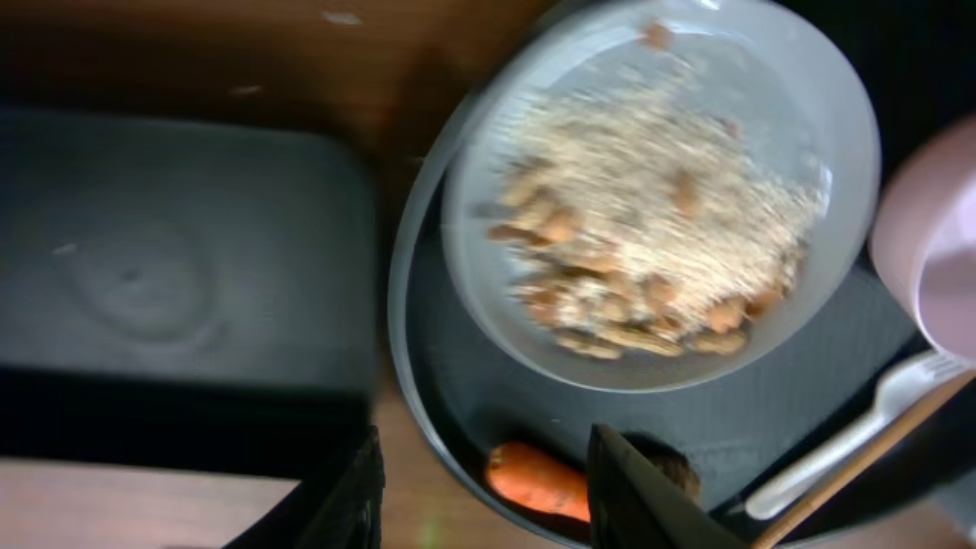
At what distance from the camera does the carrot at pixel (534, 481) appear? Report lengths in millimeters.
284 mm
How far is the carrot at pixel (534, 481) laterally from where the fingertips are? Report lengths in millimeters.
right: 26 mm
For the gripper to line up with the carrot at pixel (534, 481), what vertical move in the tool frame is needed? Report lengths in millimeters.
down: 159 mm
